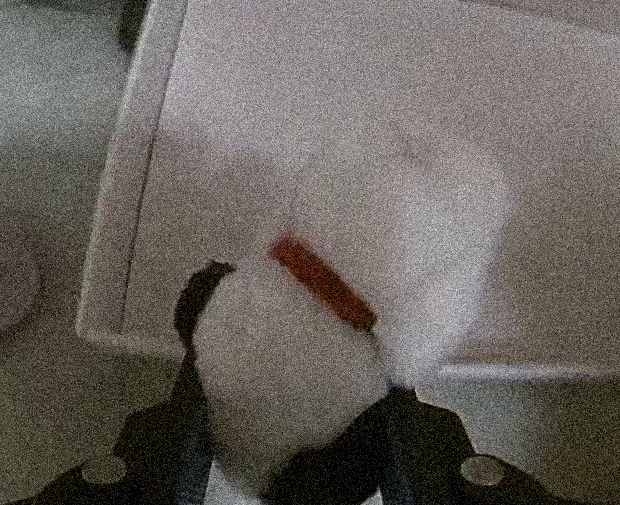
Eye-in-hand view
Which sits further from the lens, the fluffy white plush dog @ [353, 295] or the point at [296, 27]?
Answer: I'd go with the point at [296, 27].
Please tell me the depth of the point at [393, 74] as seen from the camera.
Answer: The depth is 247 millimeters.
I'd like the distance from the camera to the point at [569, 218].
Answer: Its depth is about 230 millimeters.
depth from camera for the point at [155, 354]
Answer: The camera is 168 millimeters from the point at [155, 354].
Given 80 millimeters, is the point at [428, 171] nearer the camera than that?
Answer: no
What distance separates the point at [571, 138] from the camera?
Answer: Approximately 246 millimeters.
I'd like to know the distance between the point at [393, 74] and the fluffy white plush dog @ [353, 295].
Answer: 168 millimeters or so.
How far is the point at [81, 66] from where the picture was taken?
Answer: That's 261 millimeters.
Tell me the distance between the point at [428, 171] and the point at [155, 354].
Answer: They're about 100 millimeters apart.
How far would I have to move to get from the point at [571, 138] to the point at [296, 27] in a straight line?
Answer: Roughly 138 millimeters.
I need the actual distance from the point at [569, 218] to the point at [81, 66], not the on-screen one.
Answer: Estimated: 241 millimeters.
